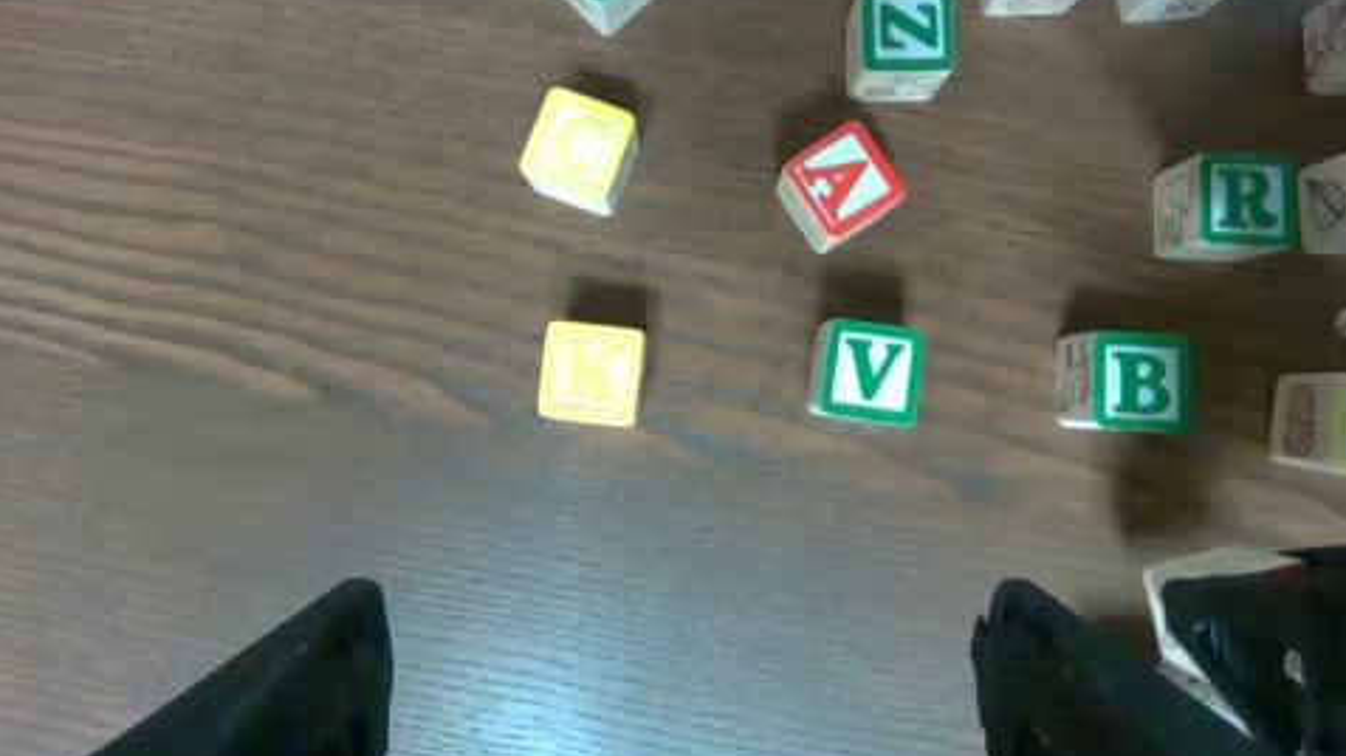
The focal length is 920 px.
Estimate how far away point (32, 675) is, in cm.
30.7
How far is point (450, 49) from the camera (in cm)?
32.7
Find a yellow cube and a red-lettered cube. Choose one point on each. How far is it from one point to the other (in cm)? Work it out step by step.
Yellow cube: at (591, 385), depth ≈ 28.4 cm
Red-lettered cube: at (842, 187), depth ≈ 28.9 cm
Gap across the image ≈ 10.0 cm
Depth gap = 28.9 − 28.4 = 0.5 cm
Total distance = √(gap across the image² + depth gap²) = √(10.0² + 0.5²) = 10.0 cm
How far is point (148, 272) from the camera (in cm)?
32.0
